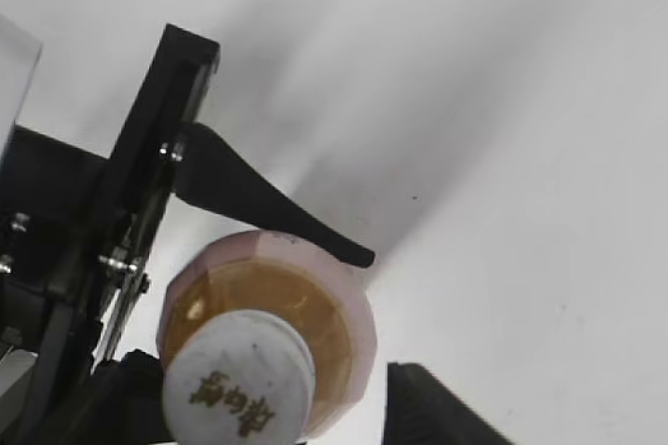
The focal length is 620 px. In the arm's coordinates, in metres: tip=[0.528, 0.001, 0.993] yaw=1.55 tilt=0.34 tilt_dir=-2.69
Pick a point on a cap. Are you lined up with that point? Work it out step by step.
Cap: pixel (236, 392)
Where the gripper would land: (257, 414)
Gap right in the picture ≈ -0.003 m
Gap up in the picture ≈ 0.006 m
Picture right, in the arm's axes = (cos(yaw), sin(yaw)) = (cos(1.55), sin(1.55)) = (0.021, 1.000)
Picture up, in the arm's axes = (-sin(yaw), cos(yaw)) = (-1.000, 0.021)
Move = gap right × picture right + gap up × picture up = -0.003 × (0.021, 1.000) + 0.006 × (-1.000, 0.021) = (-0.006, -0.003) m
Goal = tip + move = (0.528, 0.001) + (-0.006, -0.003) = (0.522, -0.002) m
Length of the move = √((-0.006)² + (-0.003)²) = 0.007 m
Lined up (within 0.02 m)? 0.007 < 0.02, so yes
